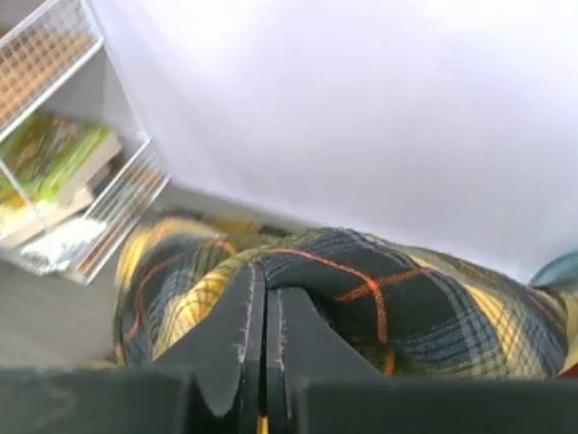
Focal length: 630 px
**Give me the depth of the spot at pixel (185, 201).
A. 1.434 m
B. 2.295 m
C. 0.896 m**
C

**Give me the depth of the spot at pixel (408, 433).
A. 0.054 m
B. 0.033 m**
B

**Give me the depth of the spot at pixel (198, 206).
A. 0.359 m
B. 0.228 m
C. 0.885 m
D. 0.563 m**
C

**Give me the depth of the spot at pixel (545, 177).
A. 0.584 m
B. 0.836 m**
A

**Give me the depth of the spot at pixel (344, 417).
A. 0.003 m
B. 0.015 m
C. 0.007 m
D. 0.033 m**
D

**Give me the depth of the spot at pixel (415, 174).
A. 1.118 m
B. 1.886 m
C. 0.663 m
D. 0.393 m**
C

